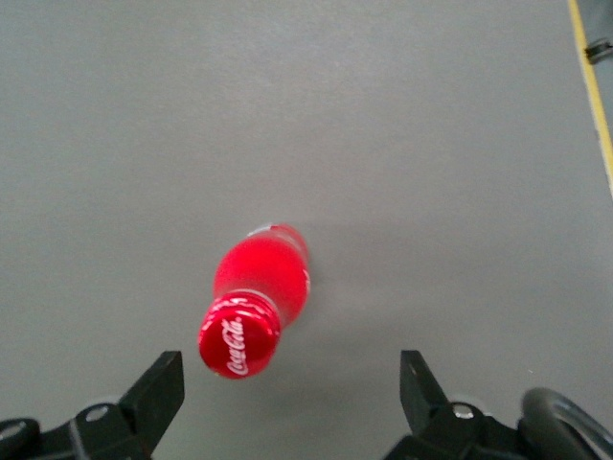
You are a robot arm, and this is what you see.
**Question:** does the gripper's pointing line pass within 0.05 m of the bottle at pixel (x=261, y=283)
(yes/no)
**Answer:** Yes

